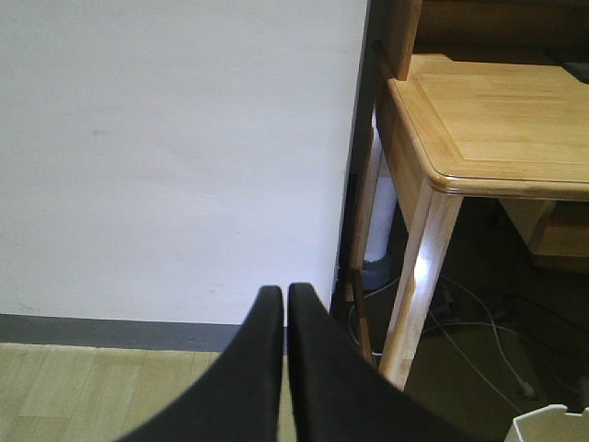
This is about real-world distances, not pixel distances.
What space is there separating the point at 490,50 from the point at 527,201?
0.434m

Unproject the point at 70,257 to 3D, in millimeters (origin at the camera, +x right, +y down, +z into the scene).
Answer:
(-474, 124, 1015)

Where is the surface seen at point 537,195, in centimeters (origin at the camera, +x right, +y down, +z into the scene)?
(28.5, -0.7, 51.9)

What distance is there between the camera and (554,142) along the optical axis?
59.0cm

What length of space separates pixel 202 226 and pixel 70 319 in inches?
18.38

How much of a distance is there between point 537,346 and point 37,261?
128.8 cm

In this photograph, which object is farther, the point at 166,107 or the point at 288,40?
the point at 166,107

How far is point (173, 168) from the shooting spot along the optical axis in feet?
2.851

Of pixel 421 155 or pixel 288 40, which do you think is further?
pixel 288 40

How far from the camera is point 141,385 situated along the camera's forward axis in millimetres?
1099

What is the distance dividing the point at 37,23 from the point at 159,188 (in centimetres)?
34.0

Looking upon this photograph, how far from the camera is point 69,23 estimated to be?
2.355 ft

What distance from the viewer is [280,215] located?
36.47 inches

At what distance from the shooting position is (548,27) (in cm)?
90.3

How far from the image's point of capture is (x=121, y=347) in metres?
1.182

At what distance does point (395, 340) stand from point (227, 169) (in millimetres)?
423

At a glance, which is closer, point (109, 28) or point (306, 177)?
point (109, 28)

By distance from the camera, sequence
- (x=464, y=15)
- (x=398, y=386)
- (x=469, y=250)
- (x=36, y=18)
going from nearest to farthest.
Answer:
(x=36, y=18) < (x=398, y=386) < (x=464, y=15) < (x=469, y=250)

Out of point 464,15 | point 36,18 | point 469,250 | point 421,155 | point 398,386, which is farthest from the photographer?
point 469,250

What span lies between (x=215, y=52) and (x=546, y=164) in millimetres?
504

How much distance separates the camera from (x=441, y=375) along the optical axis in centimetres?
117.2

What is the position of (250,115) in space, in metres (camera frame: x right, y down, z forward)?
(-0.060, -0.151, 0.801)

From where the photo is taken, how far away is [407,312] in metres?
0.686
